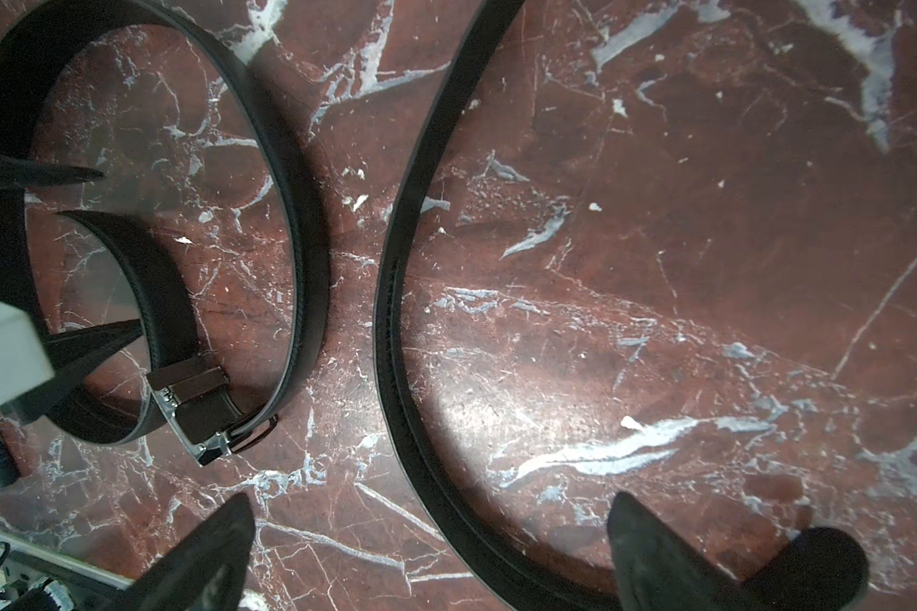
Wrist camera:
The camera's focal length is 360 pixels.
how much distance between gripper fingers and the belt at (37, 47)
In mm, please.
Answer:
About 375 millimetres
